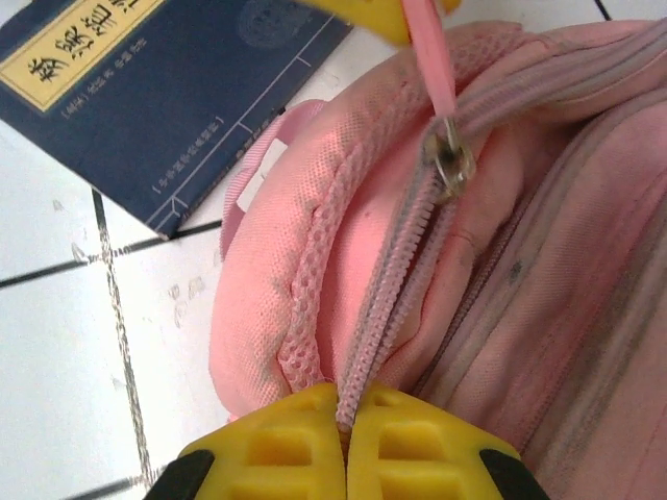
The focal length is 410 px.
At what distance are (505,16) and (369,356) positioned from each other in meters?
0.244

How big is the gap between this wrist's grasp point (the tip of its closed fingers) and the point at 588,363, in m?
0.065

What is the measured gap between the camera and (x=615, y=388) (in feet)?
0.329

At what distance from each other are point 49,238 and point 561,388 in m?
0.217

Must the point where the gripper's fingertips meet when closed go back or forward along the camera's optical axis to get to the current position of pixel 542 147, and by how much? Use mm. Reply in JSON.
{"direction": "forward", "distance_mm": 28}

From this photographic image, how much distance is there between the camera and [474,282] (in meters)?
0.111

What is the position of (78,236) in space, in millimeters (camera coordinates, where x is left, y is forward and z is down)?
(121, 194, -8)

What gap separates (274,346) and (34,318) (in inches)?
6.20

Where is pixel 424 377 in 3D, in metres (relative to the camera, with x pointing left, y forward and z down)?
(-0.023, 0.105, 0.032)

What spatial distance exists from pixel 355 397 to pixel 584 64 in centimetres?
10.0

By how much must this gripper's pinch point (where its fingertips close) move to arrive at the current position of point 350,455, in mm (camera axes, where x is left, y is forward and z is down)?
(-1, -32, -4)

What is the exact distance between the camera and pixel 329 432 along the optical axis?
0.223 feet

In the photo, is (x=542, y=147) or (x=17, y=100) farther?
(x=17, y=100)

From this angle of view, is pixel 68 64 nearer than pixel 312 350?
No

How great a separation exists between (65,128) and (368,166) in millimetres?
177

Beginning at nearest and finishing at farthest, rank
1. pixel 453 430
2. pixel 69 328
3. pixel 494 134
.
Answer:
pixel 453 430
pixel 494 134
pixel 69 328

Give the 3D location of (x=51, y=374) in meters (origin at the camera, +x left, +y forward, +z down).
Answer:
(0.123, 0.178, 0.052)

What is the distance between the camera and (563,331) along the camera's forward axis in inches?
4.30

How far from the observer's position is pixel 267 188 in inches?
3.73

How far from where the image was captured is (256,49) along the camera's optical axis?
0.214 metres

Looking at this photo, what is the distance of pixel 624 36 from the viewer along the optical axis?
0.114m

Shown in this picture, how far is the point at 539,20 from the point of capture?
0.236m

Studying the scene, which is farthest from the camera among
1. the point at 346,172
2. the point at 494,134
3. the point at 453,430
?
the point at 494,134

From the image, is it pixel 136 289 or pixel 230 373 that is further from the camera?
pixel 136 289

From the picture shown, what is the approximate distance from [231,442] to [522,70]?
0.324ft

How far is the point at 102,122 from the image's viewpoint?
0.651 feet

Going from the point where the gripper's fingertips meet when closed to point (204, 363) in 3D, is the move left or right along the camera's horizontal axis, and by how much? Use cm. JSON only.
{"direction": "left", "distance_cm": 5.9}
